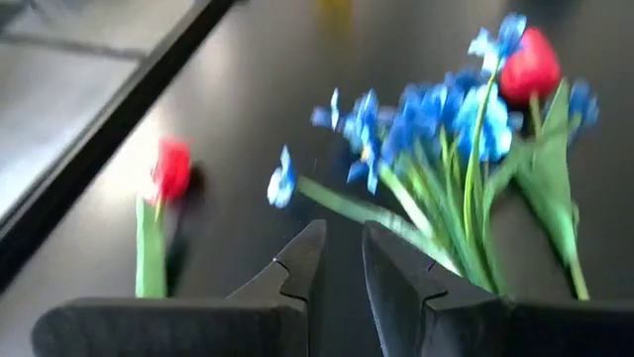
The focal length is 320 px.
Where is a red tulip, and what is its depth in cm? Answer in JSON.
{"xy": [531, 70], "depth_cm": 20.6}
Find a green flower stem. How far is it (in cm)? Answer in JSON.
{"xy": [151, 288], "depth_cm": 20.2}
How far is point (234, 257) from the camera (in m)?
0.215
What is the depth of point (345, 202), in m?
0.218
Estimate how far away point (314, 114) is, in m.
0.266
